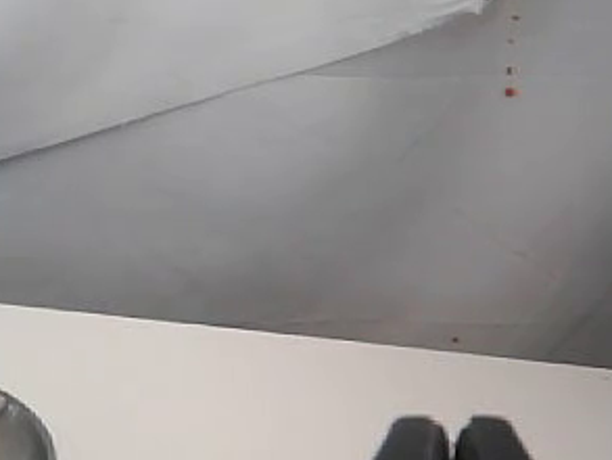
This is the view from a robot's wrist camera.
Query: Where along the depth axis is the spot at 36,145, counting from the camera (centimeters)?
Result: Around 95.8 centimeters.
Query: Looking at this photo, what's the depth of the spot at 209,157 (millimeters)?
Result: Around 948 millimeters.
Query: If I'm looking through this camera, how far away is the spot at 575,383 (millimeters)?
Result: Roughly 665 millimeters.
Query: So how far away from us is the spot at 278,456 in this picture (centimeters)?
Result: It's roughly 55.9 centimeters from the lens.
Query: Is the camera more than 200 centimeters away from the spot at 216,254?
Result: no
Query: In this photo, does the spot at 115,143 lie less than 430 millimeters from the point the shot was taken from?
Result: no
